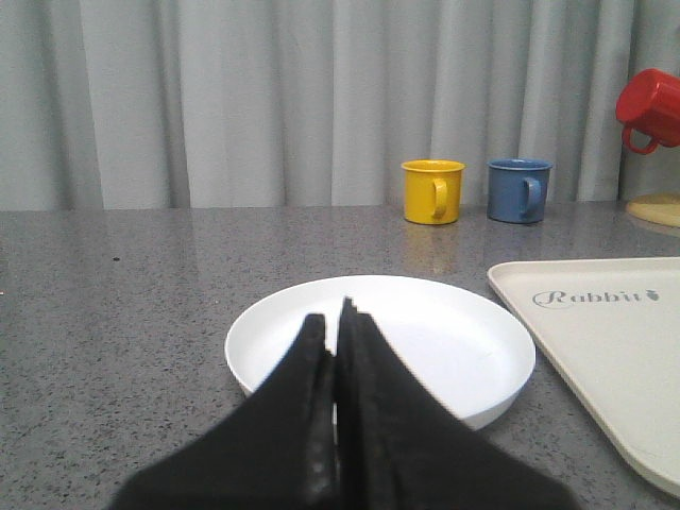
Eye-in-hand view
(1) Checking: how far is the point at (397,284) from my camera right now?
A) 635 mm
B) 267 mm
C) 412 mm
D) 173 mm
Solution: C)
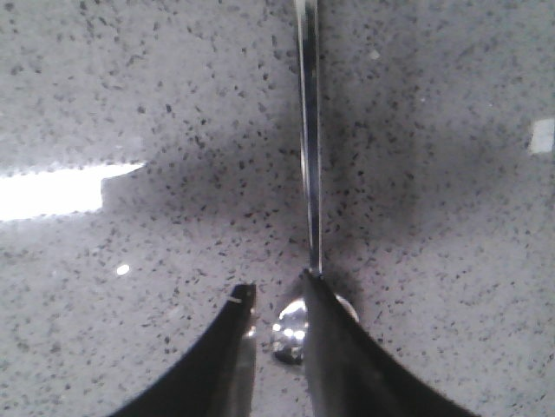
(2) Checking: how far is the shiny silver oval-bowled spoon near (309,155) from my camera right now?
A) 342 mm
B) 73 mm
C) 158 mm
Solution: C)
